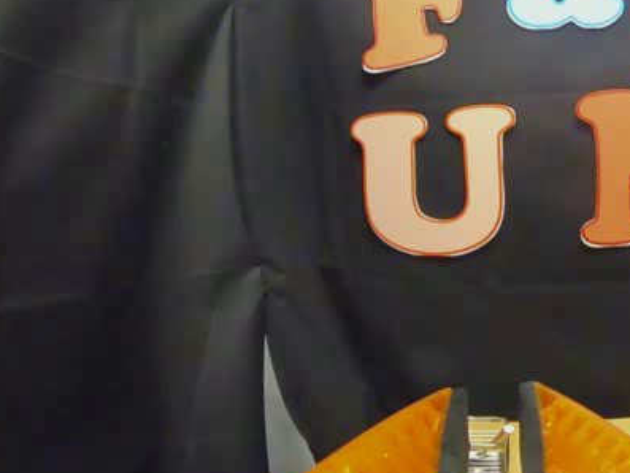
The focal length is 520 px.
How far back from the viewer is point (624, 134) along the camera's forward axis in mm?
726

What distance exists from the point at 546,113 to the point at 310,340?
0.713 metres

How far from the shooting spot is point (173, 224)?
929 millimetres

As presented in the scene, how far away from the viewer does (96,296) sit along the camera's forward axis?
0.780m

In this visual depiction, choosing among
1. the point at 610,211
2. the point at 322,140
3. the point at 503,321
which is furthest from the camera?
the point at 322,140

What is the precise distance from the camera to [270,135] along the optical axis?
106.3 centimetres

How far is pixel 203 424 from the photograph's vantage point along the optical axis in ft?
3.005

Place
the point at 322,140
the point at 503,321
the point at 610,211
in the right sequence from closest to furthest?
the point at 610,211 < the point at 503,321 < the point at 322,140

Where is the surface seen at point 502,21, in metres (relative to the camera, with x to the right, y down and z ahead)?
(0.339, -0.462, 0.829)

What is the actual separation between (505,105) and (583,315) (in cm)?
46.3

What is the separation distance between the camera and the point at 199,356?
94.1cm

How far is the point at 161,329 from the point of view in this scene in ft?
2.902

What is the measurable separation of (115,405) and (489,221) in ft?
2.538

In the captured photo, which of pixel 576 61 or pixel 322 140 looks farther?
pixel 322 140

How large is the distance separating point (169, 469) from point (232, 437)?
0.530ft

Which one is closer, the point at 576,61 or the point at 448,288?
the point at 576,61

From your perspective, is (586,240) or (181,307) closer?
(586,240)

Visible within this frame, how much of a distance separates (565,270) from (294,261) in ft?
1.790

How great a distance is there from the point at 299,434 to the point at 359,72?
2.954ft

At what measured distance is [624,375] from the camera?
78.5cm

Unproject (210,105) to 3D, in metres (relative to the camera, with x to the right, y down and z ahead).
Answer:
(-0.227, -0.288, 1.005)

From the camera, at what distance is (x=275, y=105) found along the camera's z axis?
1061 mm

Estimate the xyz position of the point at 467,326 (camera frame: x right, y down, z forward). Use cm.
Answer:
(27.9, 20.2, 93.3)
